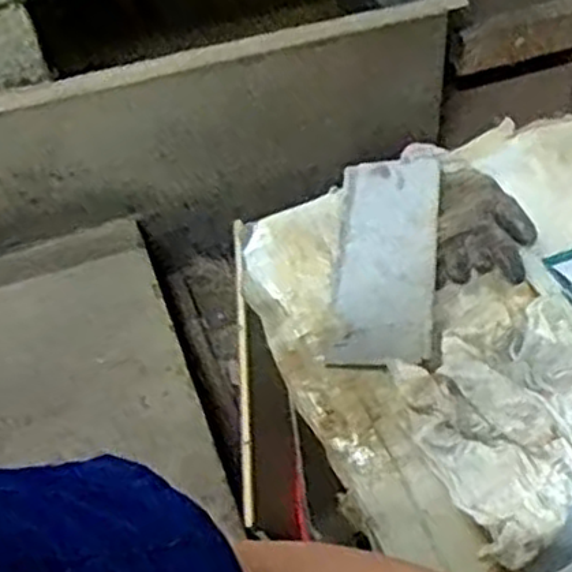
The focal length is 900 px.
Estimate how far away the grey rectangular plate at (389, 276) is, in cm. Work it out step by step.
Edges: (388, 161), (377, 366)
Physical size ≈ 19.5 cm
Size in the image = √((388 − 377)² + (366 − 161)²) = 205 px
Distance = focal length × physical size ÷ size in the image = 900 × 19.5 ÷ 205 = 85.6 cm
